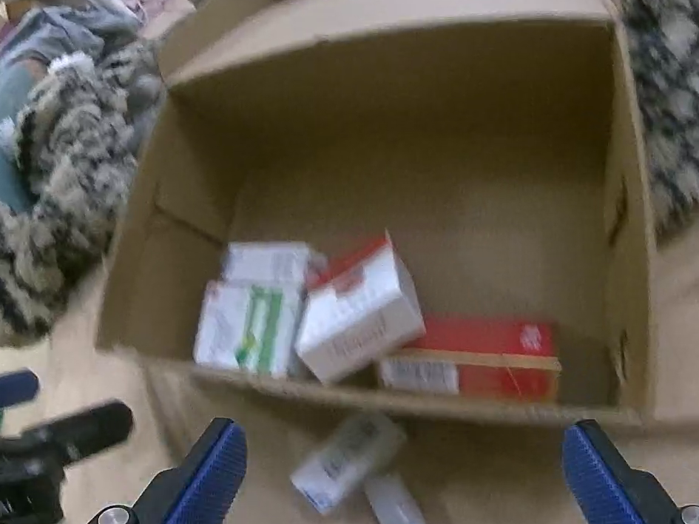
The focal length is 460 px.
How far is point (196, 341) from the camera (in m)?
0.283
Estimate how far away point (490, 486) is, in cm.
21.3
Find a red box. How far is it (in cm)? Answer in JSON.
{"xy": [462, 357], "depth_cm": 20.0}
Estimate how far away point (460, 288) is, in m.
0.248
